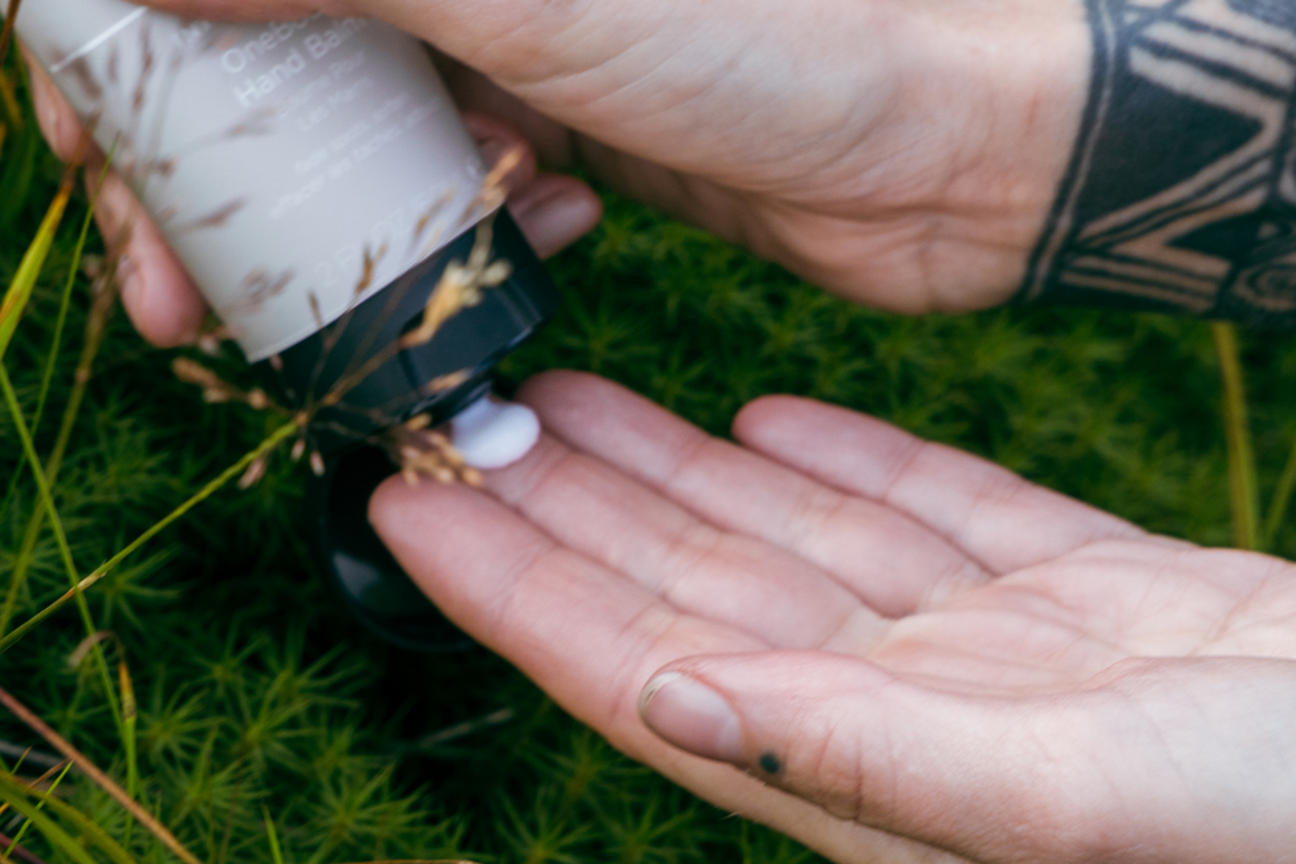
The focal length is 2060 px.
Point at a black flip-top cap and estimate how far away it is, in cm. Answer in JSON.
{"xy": [394, 394], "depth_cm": 28.9}
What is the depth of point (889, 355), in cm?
35.5
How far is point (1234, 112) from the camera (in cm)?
34.4
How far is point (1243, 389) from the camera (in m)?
0.379
